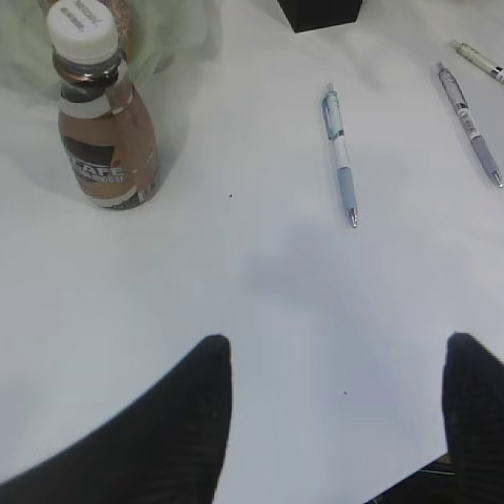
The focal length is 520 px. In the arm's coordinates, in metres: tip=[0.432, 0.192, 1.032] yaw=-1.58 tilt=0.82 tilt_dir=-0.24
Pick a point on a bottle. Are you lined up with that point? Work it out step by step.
Bottle: at (105, 126)
Where the gripper would land if it went straight down: (238, 432)
Error right in the picture ≈ -0.101 m
Error up in the picture ≈ 0.163 m
Picture right, in the arm's axes = (cos(yaw), sin(yaw)) = (cos(-1.58), sin(-1.58)) = (-0.009, -1.000)
Picture up, in the arm's axes = (-sin(yaw), cos(yaw)) = (1.000, -0.009)
Move = error right × picture right + error up × picture up = -0.101 × (-0.009, -1.000) + 0.163 × (1.000, -0.009) = (0.164, 0.100) m
Target = tip + move = (0.432, 0.192) + (0.164, 0.100) = (0.596, 0.292) m
Distance to move = √(0.164² + 0.100²) = 0.192 m
Lined up (within 0.02 m)? 0.192 ≥ 0.02, so no
